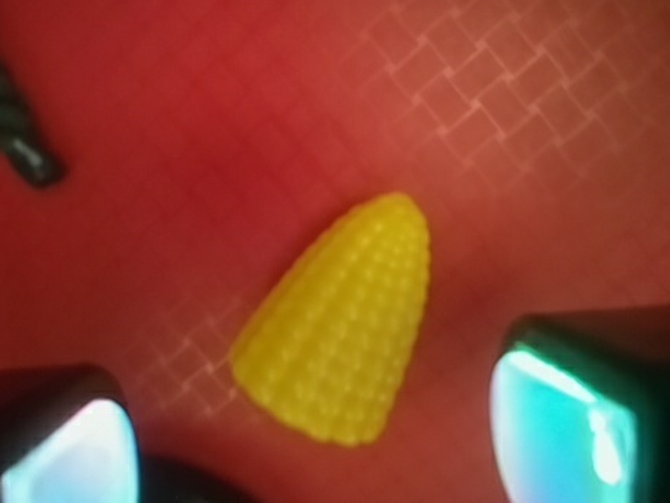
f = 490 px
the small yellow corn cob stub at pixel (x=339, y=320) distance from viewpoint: 3.1 inches.
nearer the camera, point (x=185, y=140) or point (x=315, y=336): Point (x=315, y=336).
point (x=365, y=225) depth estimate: 3.3 inches.
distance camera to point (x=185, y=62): 3.8 inches.
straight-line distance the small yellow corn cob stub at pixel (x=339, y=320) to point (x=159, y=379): 2.2 inches.
